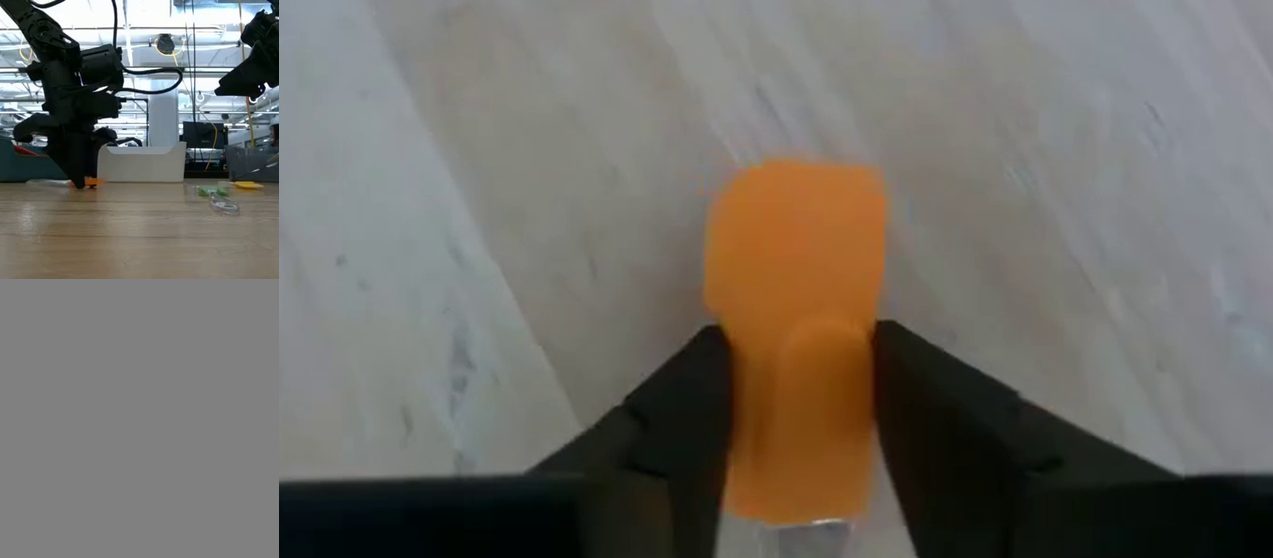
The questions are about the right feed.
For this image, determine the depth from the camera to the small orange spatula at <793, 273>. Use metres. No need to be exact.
0.09 metres
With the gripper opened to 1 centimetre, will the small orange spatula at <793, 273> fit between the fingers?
no
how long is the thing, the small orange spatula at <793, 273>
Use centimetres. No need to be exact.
5 centimetres
